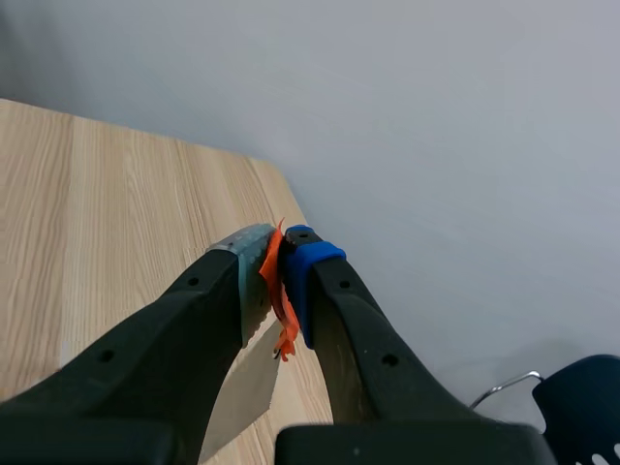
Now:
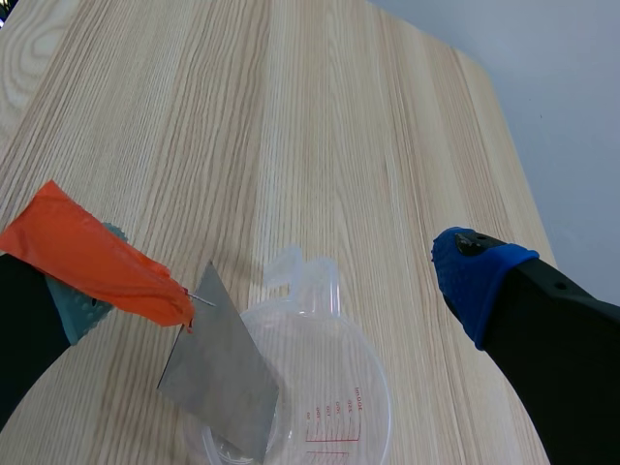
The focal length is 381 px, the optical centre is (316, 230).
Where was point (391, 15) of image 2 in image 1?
[187, 143]
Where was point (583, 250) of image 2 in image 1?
[400, 282]
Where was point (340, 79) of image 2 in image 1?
[139, 204]
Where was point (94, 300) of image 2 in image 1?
on the gripper
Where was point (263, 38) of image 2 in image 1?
[64, 186]
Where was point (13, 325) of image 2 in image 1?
on the gripper
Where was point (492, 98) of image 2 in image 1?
[284, 186]
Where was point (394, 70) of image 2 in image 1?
[191, 185]
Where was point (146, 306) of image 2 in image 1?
on the gripper
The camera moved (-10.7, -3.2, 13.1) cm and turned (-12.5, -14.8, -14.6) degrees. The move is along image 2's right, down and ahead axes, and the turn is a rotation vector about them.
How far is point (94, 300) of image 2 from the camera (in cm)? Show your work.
In image 1: it moves with the camera, so can't triangulate
Estimated depth ≈ 9.4 cm
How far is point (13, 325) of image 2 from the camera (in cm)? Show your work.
In image 1: it moves with the camera, so can't triangulate
Estimated depth ≈ 7.4 cm
